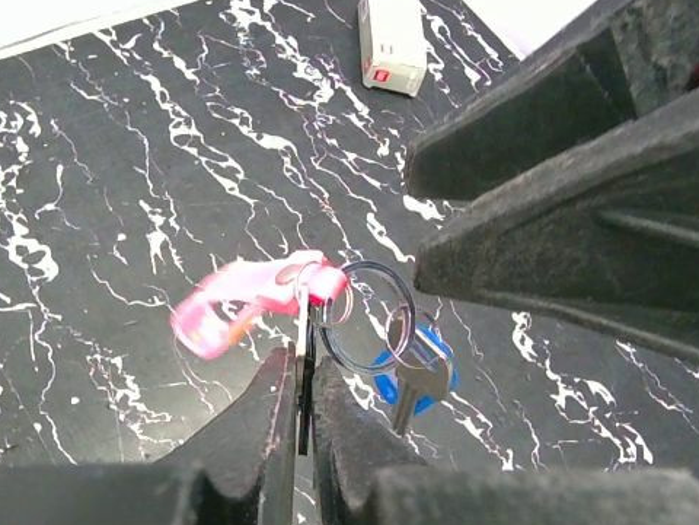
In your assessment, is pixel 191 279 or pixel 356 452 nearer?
pixel 356 452

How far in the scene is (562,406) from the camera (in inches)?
18.35

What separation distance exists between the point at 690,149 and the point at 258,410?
0.268 ft

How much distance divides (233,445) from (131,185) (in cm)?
40.1

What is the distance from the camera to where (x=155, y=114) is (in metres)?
0.480

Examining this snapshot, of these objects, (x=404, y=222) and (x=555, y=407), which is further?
(x=404, y=222)

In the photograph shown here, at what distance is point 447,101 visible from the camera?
591 millimetres

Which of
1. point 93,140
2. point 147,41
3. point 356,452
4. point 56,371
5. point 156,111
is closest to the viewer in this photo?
point 356,452

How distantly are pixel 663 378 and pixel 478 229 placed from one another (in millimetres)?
486

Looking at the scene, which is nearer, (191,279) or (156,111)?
(191,279)

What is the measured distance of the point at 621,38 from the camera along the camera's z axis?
0.423 feet

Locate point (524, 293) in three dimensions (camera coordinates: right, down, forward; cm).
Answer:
(3.4, 0.6, 11.4)

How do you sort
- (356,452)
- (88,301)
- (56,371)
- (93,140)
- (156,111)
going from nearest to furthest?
(356,452) → (56,371) → (88,301) → (93,140) → (156,111)

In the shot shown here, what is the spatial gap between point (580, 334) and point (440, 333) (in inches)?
5.28

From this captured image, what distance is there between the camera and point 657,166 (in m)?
0.096

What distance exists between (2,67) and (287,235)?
274mm

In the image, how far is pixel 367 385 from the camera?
1.382 feet

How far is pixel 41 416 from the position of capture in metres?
0.348

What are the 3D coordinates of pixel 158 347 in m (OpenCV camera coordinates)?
(-0.135, 0.060, 0.391)

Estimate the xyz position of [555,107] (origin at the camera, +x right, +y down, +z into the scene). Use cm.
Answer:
(4.8, -3.6, 13.8)

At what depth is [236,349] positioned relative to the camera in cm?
40.7

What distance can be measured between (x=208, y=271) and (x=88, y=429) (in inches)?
5.52

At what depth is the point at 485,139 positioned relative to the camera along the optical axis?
5.62 inches
